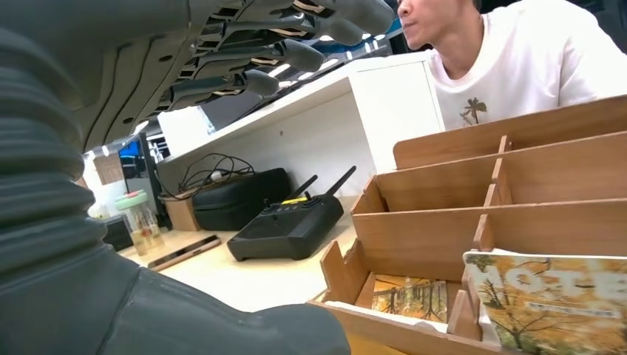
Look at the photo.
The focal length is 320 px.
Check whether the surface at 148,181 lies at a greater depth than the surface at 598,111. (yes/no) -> yes
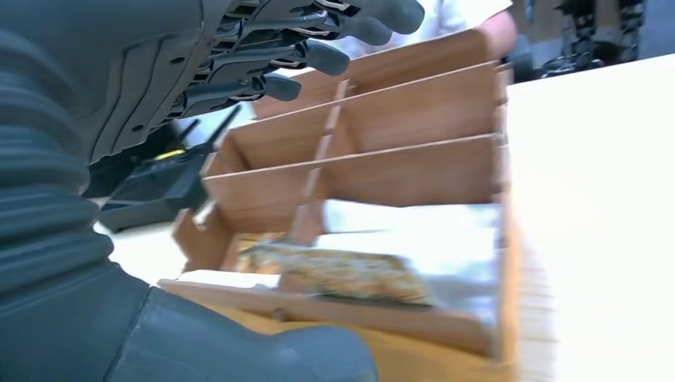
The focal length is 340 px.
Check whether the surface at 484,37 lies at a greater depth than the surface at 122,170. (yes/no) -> no
